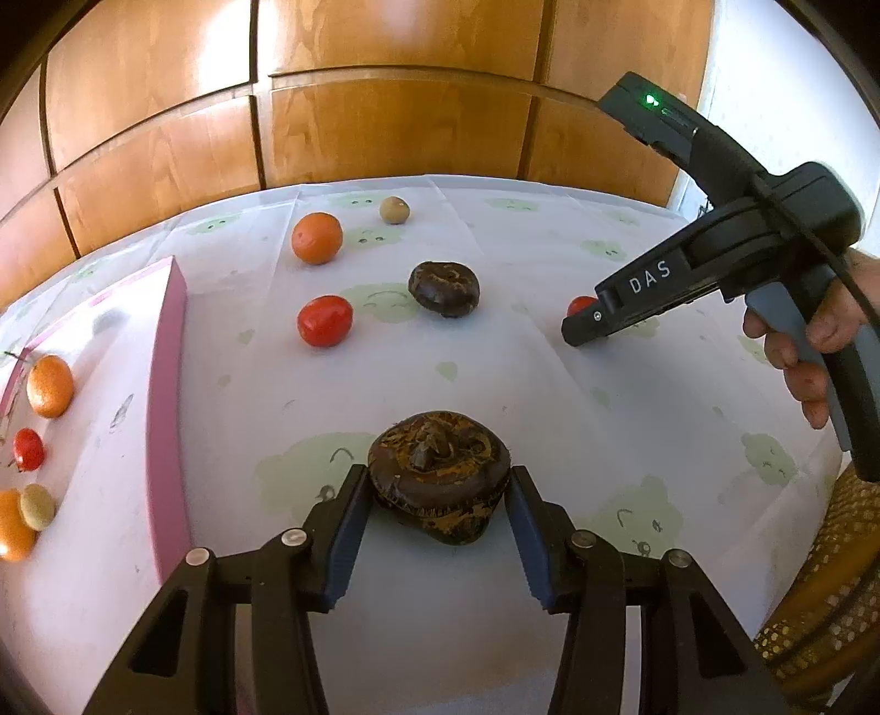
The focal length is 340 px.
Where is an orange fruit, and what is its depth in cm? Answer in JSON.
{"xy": [316, 239], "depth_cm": 21.0}
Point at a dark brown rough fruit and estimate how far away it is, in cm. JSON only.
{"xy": [438, 467], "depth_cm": 10.1}
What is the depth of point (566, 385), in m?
0.17
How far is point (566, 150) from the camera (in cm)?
41.5
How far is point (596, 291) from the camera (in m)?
0.12
